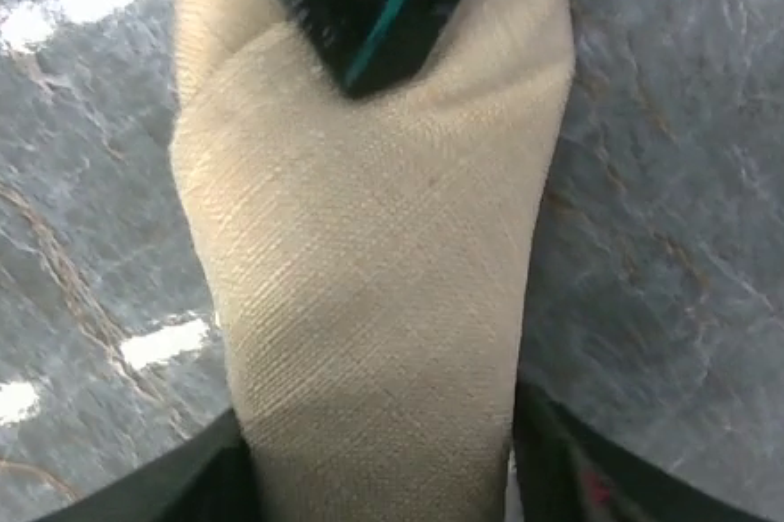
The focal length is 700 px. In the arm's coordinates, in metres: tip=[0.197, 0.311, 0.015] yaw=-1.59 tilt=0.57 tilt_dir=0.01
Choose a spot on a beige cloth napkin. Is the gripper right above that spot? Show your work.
Beige cloth napkin: at (364, 228)
Going straight down, the gripper lands at: (397, 400)
Error right in the image: about -0.004 m
Error up in the image: about 0.043 m
Image right, in the arm's axes = (cos(yaw), sin(yaw)) = (cos(-1.59), sin(-1.59)) = (-0.019, -1.000)
Image up, in the arm's axes = (-sin(yaw), cos(yaw)) = (1.000, -0.019)
Move = error right * image right + error up * image up = -0.004 * (-0.019, -1.000) + 0.043 * (1.000, -0.019) = (0.043, 0.003) m
Goal = tip + move = (0.197, 0.311) + (0.043, 0.003) = (0.240, 0.314) m
Distance to move = sqrt(0.043^2 + 0.003^2) = 0.043 m
Lined up (within 0.02 m)? 0.043 >= 0.02, so no
